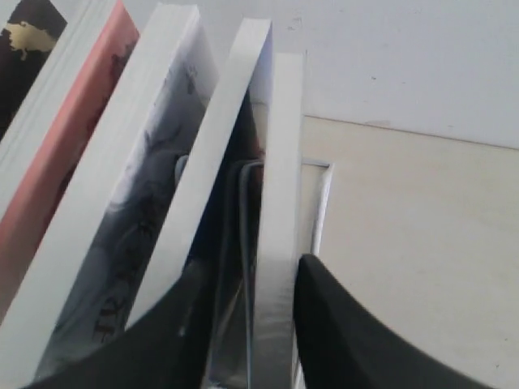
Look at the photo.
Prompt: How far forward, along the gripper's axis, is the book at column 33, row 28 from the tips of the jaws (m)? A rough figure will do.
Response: 0.11 m forward.

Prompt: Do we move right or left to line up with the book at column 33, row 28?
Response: Hmm, left.

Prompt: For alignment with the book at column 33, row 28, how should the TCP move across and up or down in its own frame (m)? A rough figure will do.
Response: The gripper should go 0.11 m left and 0.07 m up.

